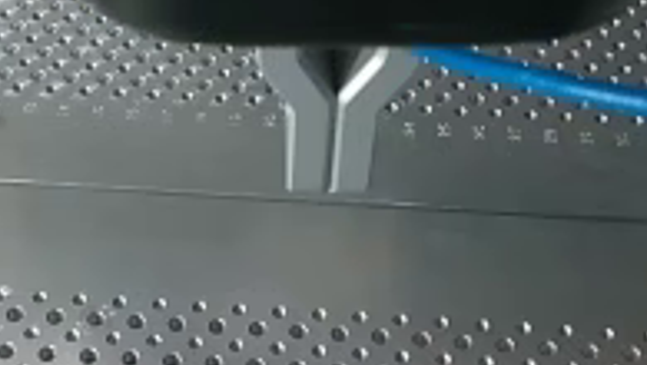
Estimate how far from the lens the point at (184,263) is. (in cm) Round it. 52 cm.
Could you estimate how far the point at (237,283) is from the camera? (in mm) 510 mm.
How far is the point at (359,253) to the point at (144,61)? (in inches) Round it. 7 in.
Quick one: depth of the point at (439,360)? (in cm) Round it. 49 cm.
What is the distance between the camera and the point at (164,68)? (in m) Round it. 0.60 m.
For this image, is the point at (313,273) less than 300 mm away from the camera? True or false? False.
